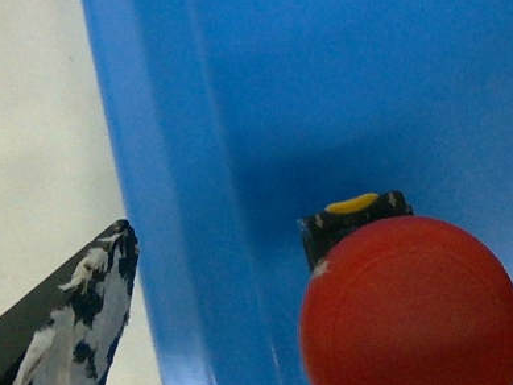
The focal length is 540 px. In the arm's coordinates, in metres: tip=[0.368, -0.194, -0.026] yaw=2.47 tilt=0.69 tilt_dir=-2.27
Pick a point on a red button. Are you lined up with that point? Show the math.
Red button: pixel (413, 321)
Spot straight below the gripper: (360, 237)
Gap right in the picture ≈ 0.007 m
Gap up in the picture ≈ -0.012 m
Picture right, in the arm's axes = (cos(yaw), sin(yaw)) = (cos(2.47), sin(2.47)) = (-0.783, 0.622)
Picture up, in the arm's axes = (-sin(yaw), cos(yaw)) = (-0.622, -0.783)
Move = gap right * picture right + gap up * picture up = 0.007 * (-0.783, 0.622) + (-0.012) * (-0.622, -0.783) = (0.002, 0.014) m
Goal = tip + move = (0.368, -0.194) + (0.002, 0.014) = (0.370, -0.180) m
Length of the move = sqrt(0.002^2 + 0.014^2) = 0.014 m
Lined up (within 0.02 m)? 0.014 < 0.02, so yes
